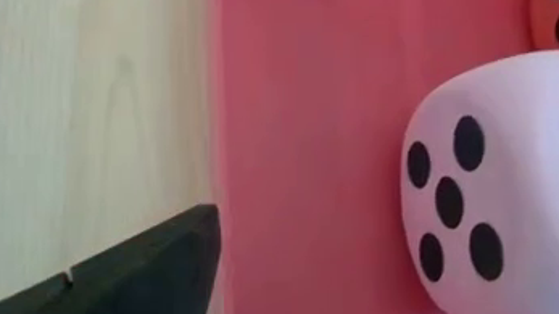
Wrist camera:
> How much more depth does the point at (111, 21) have than the point at (556, 132)?
6.3 cm
> For the point at (435, 42) and the point at (131, 174), how much farther from the camera is the first?
4.8 cm
> What depth would a depth sensor at the camera report for the point at (398, 277)?
20.3 cm
> How far is the point at (124, 63) from where the picture was taken?
19.8 cm
> What's the depth to the point at (340, 274)?
19.8 cm
